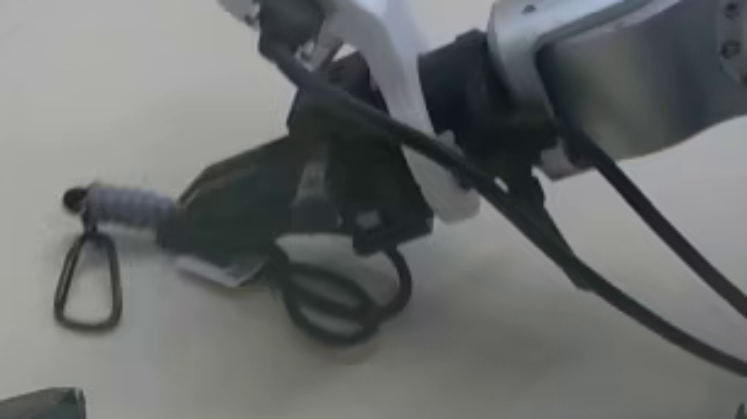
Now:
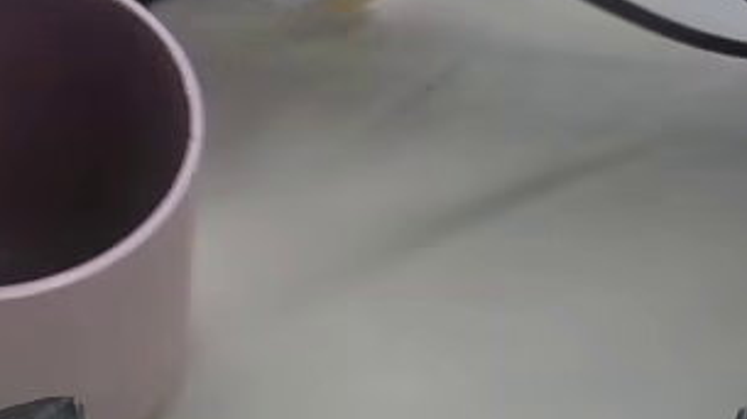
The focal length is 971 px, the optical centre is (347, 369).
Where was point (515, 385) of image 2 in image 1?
out of view
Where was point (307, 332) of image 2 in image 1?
out of view
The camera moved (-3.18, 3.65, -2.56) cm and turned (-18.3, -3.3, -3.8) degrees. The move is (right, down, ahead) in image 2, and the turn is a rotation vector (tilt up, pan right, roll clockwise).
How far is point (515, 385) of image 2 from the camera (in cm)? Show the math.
Same point in image 1: out of view, so can't triangulate
Depth by eye ≈ 27.2 cm
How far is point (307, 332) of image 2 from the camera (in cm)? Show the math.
Same point in image 1: out of view, so can't triangulate
Depth by eye ≈ 27.3 cm
